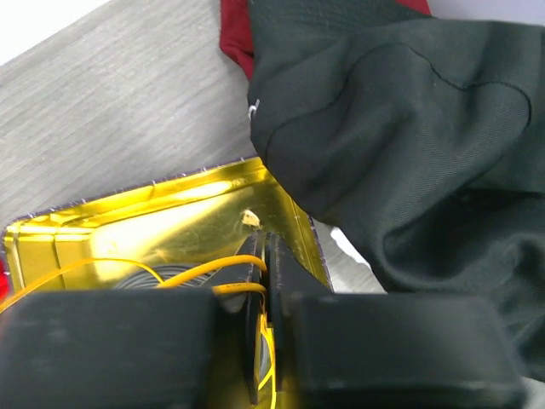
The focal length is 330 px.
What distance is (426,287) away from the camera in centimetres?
10.1

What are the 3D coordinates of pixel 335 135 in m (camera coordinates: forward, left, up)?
(0.124, -0.023, 0.026)

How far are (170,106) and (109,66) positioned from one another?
2.20 inches

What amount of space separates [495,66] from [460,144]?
4.5 centimetres

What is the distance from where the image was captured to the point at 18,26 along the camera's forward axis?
8.99 inches

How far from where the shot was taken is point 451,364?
0.03m

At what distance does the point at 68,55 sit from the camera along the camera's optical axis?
24.7 cm

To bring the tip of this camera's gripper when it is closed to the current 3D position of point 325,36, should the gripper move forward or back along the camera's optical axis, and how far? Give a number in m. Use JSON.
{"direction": "forward", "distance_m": 0.030}

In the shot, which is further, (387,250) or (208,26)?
(208,26)

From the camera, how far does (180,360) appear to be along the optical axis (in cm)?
4.2

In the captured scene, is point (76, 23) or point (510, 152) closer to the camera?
point (510, 152)

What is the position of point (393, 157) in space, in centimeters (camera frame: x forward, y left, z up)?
(10.6, -3.8, 1.5)

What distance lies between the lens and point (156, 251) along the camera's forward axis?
234 mm

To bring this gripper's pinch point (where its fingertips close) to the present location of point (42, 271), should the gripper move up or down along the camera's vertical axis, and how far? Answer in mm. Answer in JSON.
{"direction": "down", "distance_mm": 22}

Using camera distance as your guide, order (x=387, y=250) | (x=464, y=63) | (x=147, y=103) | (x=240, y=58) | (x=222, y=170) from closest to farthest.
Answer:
(x=387, y=250) < (x=464, y=63) < (x=222, y=170) < (x=240, y=58) < (x=147, y=103)

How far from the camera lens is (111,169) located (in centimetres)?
24.1

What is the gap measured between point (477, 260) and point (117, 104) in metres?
0.25

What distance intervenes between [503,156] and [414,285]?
6.2cm

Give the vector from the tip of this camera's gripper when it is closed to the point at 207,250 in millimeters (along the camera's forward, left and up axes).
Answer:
(87, 44, -15)

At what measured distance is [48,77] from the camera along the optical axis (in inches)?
9.62

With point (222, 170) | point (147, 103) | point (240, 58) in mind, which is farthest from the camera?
point (147, 103)

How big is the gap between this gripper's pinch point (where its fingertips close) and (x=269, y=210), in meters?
0.10

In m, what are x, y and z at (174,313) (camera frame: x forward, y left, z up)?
(0.041, 0.012, -0.013)

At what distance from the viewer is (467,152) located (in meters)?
0.11

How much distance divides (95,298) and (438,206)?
112mm

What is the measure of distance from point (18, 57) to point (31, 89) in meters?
0.03

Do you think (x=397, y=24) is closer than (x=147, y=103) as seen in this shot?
Yes
